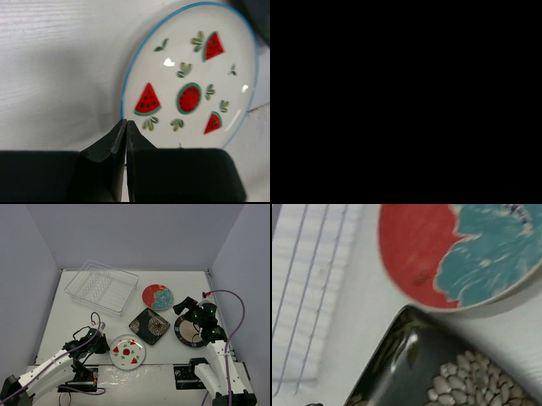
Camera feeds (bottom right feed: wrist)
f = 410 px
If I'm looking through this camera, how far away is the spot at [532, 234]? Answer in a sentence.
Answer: The camera is 340 millimeters from the spot at [532, 234].
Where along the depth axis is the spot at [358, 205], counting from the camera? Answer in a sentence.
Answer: It's 516 millimeters away.
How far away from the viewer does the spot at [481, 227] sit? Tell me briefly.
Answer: Somewhere near 379 millimeters.
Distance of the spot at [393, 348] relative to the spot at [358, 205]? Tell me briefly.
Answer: roughly 202 millimeters
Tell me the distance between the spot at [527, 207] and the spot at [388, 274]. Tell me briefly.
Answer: 149 millimeters
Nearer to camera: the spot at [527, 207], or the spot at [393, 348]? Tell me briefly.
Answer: Going with the spot at [527, 207].
